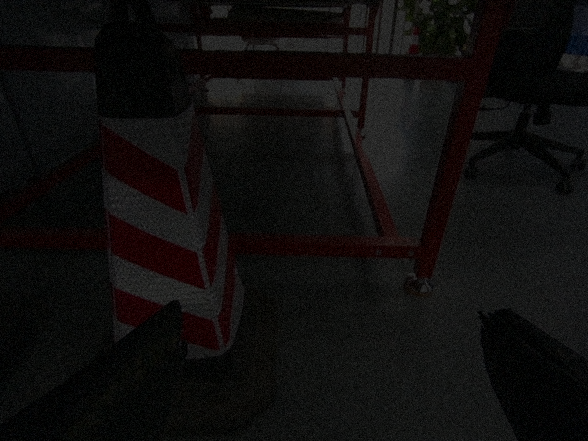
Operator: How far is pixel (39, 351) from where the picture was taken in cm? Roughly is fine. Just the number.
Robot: 80
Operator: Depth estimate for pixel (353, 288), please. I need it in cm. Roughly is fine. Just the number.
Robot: 103
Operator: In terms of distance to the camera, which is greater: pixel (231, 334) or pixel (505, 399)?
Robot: pixel (231, 334)
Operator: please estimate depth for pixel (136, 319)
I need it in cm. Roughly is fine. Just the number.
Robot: 58
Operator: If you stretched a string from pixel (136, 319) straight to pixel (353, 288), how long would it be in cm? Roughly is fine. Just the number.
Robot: 60
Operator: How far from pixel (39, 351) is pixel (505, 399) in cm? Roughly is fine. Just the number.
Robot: 97
